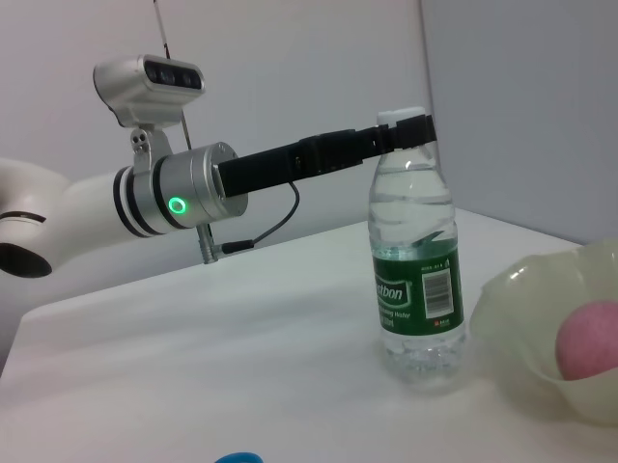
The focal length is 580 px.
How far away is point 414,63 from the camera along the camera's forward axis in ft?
2.745

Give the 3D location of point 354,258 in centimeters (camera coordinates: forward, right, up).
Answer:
(71.2, 4.8, -3.0)

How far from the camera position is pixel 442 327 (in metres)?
0.380

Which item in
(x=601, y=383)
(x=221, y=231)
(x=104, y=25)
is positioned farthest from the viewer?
(x=221, y=231)

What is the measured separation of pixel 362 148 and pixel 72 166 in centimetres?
50.2

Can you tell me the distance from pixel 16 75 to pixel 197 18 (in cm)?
22.6

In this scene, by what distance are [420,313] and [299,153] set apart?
0.423ft

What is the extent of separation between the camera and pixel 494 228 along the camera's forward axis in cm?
73.6

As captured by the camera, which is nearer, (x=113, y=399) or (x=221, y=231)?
(x=113, y=399)

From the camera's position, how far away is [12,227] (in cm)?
43.1

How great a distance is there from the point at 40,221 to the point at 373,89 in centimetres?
52.5

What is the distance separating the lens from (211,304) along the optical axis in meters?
0.643

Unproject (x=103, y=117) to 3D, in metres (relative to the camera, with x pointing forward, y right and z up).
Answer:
(0.740, -0.266, 0.146)

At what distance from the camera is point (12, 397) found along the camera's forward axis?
506mm

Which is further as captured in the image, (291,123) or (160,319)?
(291,123)

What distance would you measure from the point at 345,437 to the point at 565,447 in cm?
13.1

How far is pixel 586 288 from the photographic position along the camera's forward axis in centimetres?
45.6

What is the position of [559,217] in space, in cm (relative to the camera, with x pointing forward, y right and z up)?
(65.8, 27.2, 1.8)

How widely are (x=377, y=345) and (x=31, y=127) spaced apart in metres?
0.508

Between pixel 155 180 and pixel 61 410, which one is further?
pixel 61 410

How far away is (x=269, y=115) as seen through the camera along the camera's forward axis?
0.801 m

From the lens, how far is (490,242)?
68.8 centimetres

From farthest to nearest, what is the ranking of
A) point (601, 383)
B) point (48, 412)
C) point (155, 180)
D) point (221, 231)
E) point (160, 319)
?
point (221, 231), point (160, 319), point (48, 412), point (155, 180), point (601, 383)
